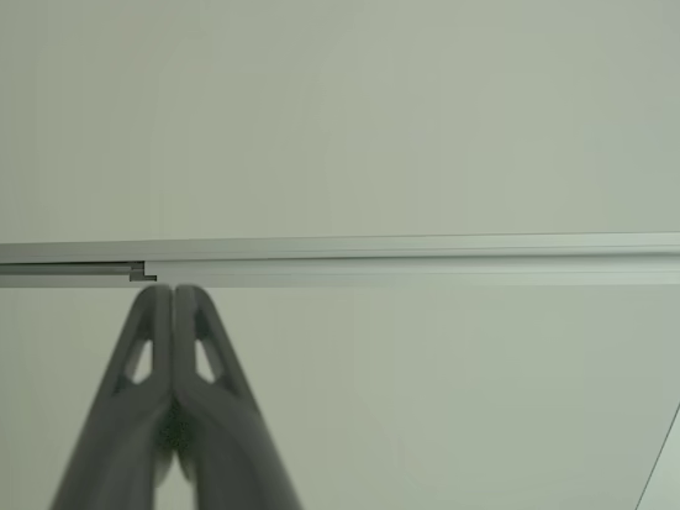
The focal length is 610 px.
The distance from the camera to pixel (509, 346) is 34.4 in.
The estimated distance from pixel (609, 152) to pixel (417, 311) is 11.2 in.
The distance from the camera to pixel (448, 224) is 30.9 in.
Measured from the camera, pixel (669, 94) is 30.7 in away.
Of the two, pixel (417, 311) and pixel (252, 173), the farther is pixel (417, 311).
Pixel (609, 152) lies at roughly 31.2 in from the camera.
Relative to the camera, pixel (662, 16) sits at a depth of 29.0 in.
